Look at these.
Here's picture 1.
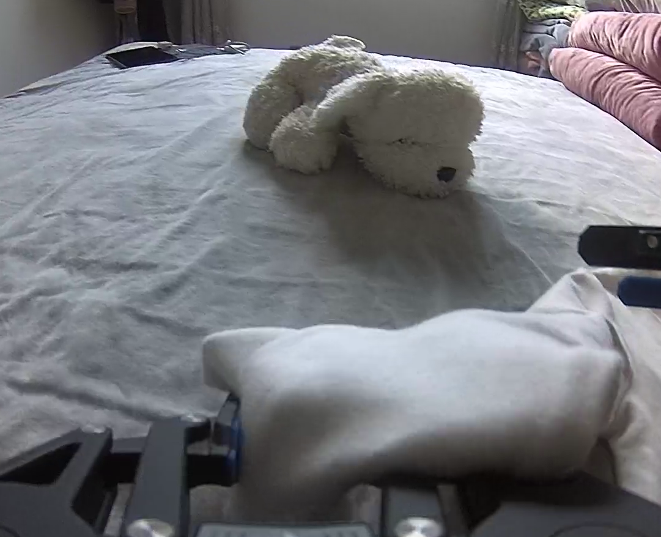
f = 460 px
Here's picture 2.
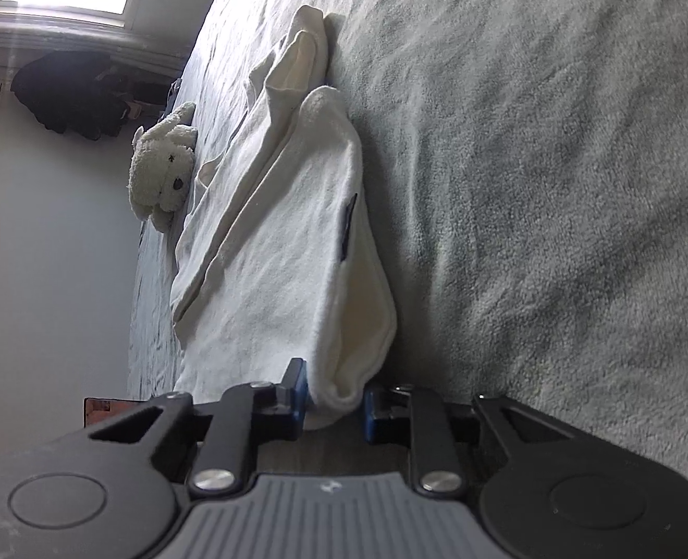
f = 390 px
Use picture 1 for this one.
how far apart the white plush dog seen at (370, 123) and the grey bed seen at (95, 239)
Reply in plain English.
Close to 24.2 cm.
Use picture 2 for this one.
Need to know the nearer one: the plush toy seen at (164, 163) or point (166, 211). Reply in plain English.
That's the plush toy seen at (164, 163).
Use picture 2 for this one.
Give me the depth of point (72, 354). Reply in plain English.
It's roughly 158.3 cm from the lens.
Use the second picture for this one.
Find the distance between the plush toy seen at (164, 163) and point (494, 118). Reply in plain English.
It comes to 57.9 cm.
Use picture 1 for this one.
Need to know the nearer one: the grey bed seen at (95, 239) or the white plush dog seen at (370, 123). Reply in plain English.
It looks like the grey bed is nearer.
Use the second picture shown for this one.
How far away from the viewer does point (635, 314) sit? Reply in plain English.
Point (635, 314) sits about 6.7 cm away.
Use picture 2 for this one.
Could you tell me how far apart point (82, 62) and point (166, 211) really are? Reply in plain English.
Around 213.4 cm, point to point.
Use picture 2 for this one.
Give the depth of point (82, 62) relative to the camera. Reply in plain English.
Depth: 176.2 cm.
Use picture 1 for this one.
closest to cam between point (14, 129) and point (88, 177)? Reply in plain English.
The nearer one is point (88, 177).
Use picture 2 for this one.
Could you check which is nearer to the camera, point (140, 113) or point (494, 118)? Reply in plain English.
Pretty sure it's point (494, 118).
